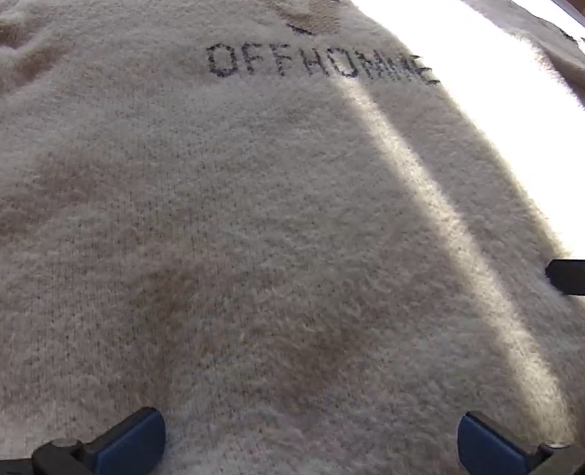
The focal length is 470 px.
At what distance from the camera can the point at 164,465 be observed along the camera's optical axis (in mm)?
130

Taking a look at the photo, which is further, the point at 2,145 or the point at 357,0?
the point at 357,0

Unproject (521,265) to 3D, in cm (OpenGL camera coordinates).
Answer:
(11.4, -1.1, -21.8)

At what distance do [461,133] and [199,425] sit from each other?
225 mm

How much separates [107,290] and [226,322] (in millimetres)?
45

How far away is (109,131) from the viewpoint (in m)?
0.208

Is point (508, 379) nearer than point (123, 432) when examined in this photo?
No

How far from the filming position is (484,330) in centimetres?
18.7

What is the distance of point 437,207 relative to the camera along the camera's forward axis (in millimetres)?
226

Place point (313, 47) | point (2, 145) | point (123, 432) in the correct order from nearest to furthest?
point (123, 432) → point (2, 145) → point (313, 47)

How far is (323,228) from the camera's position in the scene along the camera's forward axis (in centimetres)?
19.9

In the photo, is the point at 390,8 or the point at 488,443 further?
the point at 390,8

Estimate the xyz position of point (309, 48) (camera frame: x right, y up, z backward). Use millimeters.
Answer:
(10, 123, -292)

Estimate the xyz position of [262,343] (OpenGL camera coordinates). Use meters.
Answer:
(-0.010, -0.037, -0.162)

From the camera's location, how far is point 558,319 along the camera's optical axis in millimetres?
203

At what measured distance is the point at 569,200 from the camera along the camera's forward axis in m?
0.266

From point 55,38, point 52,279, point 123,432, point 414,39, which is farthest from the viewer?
point 414,39

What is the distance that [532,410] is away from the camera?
0.169m

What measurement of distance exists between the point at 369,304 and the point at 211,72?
0.161 meters

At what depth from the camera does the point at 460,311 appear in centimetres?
19.1

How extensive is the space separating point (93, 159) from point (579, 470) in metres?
0.206

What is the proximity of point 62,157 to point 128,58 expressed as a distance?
0.087m

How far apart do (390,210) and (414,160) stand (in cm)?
4.5
